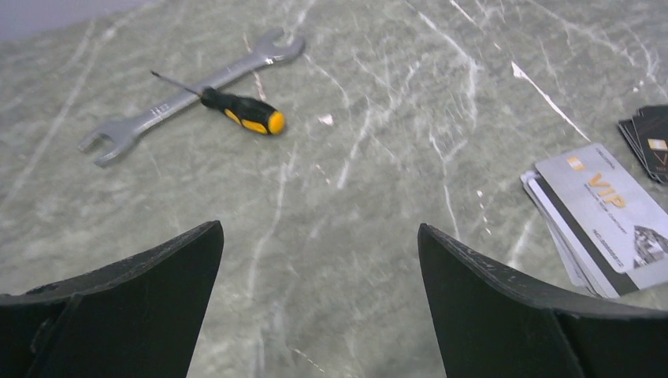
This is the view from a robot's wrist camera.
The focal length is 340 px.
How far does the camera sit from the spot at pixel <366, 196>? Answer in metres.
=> Somewhere near 0.252 metres.
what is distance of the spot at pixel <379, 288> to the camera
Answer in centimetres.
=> I'd say 21.8 centimetres.
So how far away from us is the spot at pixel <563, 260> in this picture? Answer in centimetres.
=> Its depth is about 21.6 centimetres.
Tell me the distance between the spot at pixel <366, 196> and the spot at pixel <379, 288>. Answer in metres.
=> Around 0.068 metres, point to point.
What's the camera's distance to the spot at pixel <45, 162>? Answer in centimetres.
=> 29.6 centimetres or so.
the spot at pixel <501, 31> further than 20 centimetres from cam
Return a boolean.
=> True
